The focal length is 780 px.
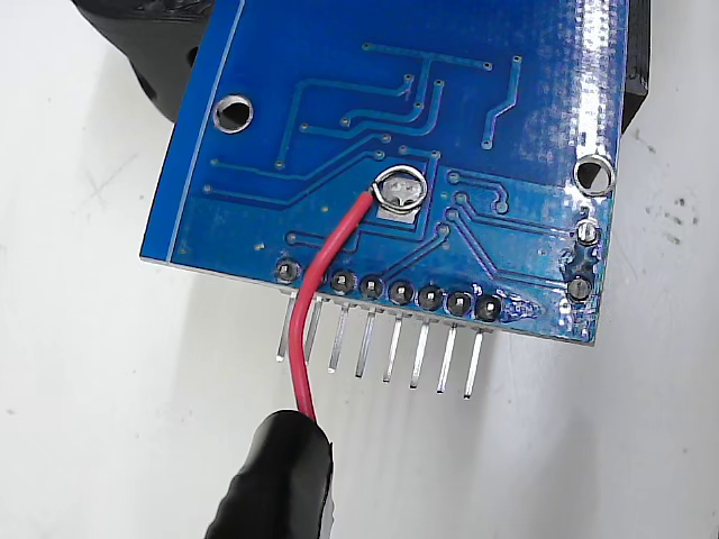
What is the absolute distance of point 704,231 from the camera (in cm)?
22.1

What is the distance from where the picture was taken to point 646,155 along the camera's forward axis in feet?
0.75

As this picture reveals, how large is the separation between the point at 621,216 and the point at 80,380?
177mm

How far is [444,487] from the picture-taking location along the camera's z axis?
0.21m

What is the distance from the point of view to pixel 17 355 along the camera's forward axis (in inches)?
9.15

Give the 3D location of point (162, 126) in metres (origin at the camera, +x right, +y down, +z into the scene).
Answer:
(-0.072, -0.049, 0.244)

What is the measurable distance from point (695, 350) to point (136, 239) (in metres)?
0.18

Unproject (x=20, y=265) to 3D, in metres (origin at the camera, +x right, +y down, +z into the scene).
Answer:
(-0.123, -0.002, 0.239)

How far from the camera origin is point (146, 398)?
0.23 meters

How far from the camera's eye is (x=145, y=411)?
225mm

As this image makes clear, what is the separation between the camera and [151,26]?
0.17 m

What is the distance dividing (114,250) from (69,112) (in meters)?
0.06

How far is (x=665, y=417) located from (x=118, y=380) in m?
0.17

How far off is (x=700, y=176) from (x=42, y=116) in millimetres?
227

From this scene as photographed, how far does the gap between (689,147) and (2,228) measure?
0.23 metres

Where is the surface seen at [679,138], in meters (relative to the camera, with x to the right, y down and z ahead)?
(0.096, -0.043, 0.228)

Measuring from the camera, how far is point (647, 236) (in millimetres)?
223

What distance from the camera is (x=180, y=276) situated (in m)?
0.23
